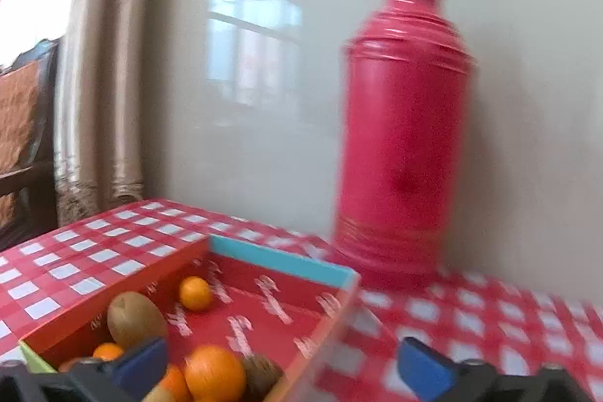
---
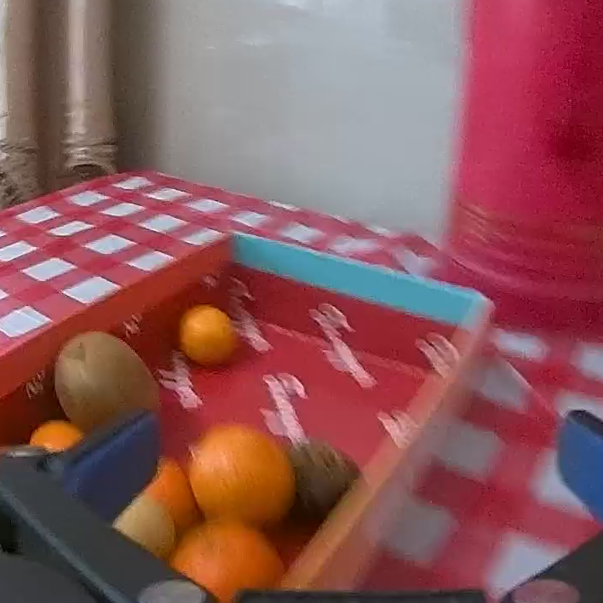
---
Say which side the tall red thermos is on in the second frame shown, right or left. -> right
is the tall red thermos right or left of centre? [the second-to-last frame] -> right
